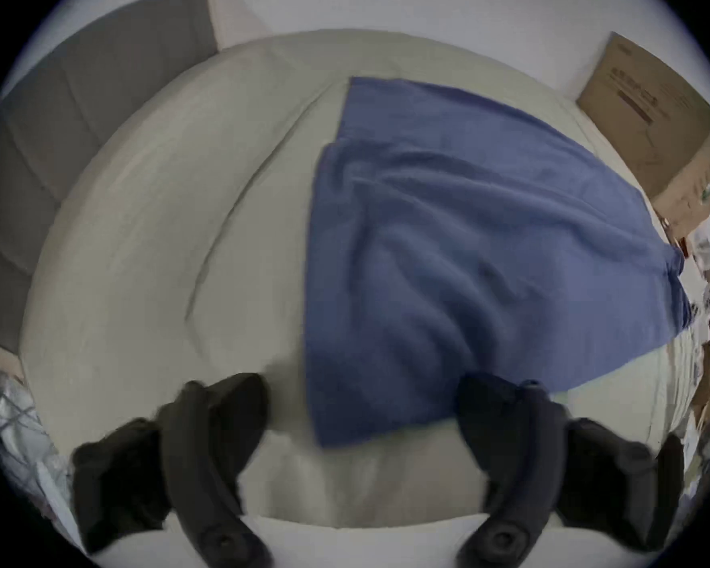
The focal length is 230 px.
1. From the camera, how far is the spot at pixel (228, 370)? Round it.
Roughly 10 cm
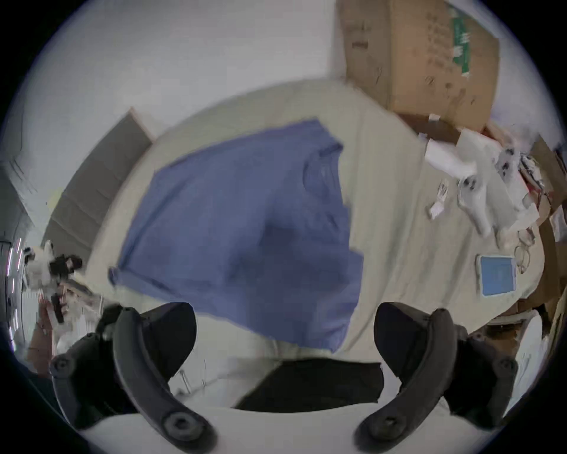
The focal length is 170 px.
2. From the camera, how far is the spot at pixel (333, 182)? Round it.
Roughly 28 cm
